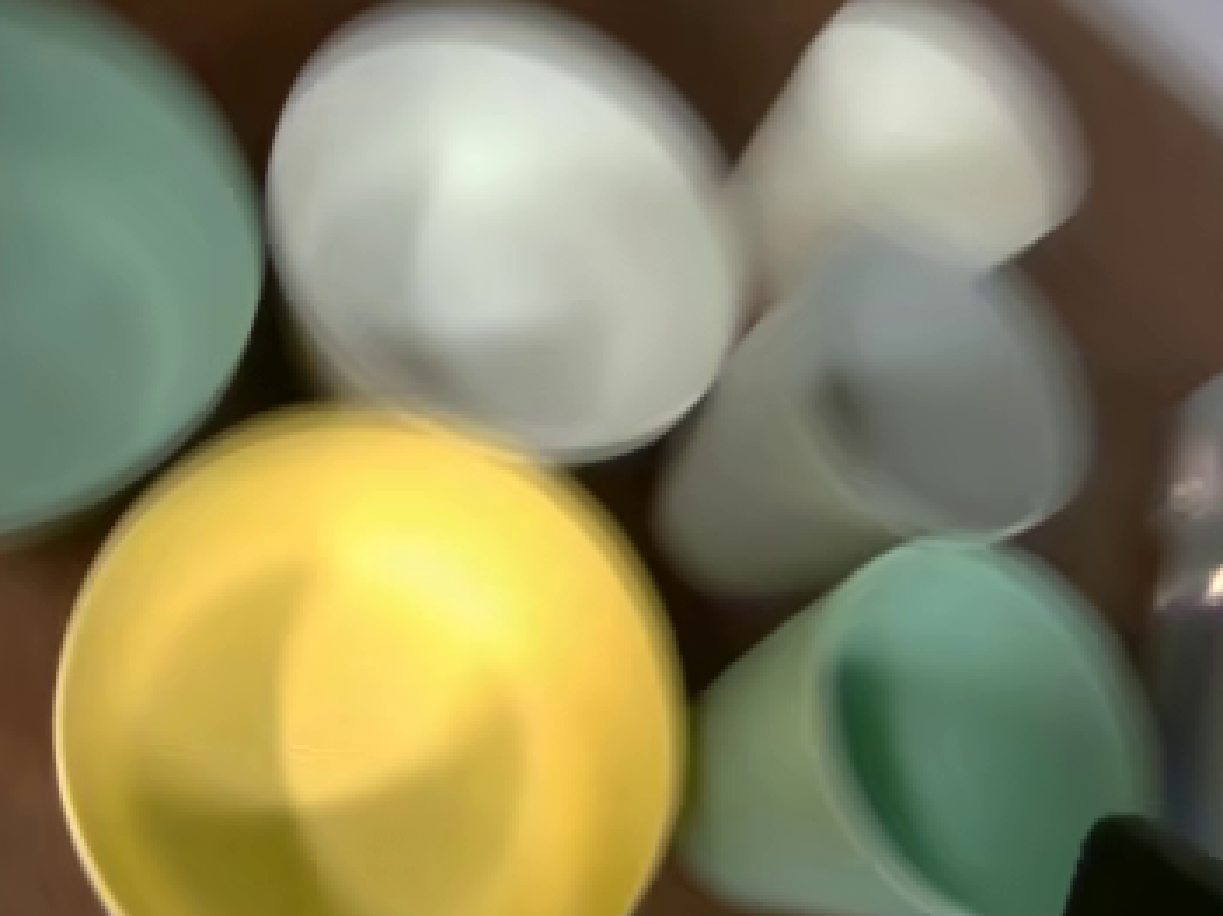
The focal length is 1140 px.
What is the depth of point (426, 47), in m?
0.29
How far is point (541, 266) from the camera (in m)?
0.32
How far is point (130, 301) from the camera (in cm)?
27.0
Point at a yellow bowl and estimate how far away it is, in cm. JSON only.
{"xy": [374, 729], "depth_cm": 25.5}
